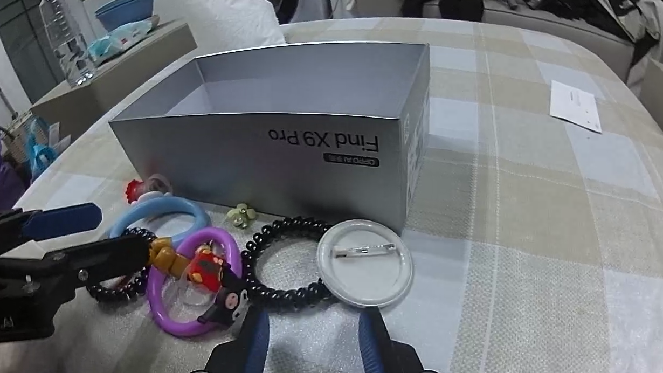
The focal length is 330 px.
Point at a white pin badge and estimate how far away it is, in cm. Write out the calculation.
Pixel: (365, 271)
Edge pixels: (316, 264), (413, 264)
Apparent size = 413 - 316 = 97 px
Real size ≈ 4.2 cm
Distance = focal length × real size / apparent size = 330 × 4.2 / 97 = 14.3 cm
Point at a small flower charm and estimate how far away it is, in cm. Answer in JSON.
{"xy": [241, 214], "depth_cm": 17.7}
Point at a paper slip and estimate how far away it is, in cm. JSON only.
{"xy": [575, 106], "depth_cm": 21.0}
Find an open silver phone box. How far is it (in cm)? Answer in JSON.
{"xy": [279, 158], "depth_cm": 14.5}
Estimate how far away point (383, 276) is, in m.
0.138
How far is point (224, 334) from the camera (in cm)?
13.6
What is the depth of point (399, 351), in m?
0.086
